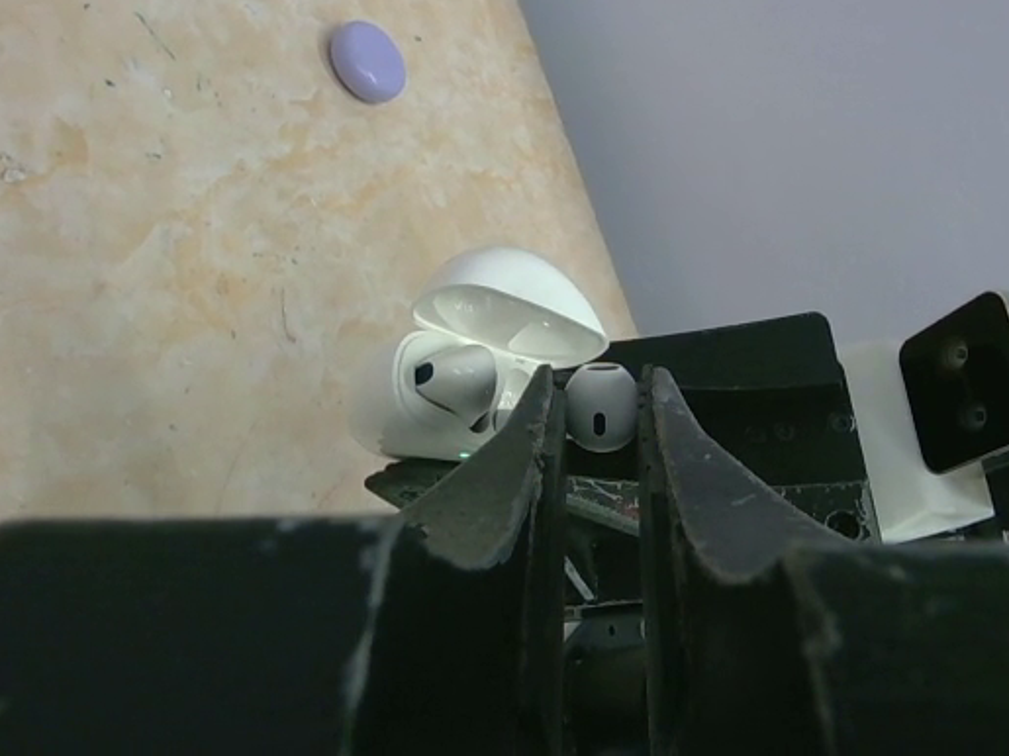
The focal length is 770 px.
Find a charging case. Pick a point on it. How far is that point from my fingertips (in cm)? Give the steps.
Where the fingertips would meet: pixel (606, 385), depth ≈ 14.9 cm
Charging case: pixel (502, 300), depth ≈ 14.9 cm
Forward = object depth - fingertip depth = 14.9 - 14.9 = 0.0 cm
Right of the fingertips ≈ -2.0 cm
Down from the fingertips ≈ -1.7 cm
Total distance = √(forward² + right² + down²) = √(0.0² + (-2.0)² + (-1.7)²) = 2.6 cm
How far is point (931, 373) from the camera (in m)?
0.214
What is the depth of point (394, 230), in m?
0.449
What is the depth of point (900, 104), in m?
0.607
